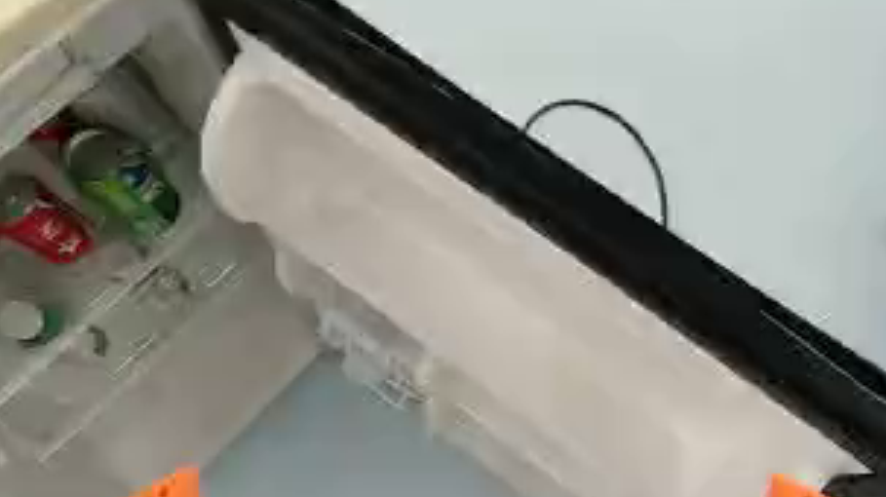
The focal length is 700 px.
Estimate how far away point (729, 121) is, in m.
1.256
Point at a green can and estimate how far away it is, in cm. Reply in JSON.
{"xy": [115, 171], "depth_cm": 64.0}
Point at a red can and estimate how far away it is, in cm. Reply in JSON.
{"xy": [10, 200], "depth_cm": 61.9}
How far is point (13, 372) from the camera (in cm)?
72.6
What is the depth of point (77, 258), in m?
0.701
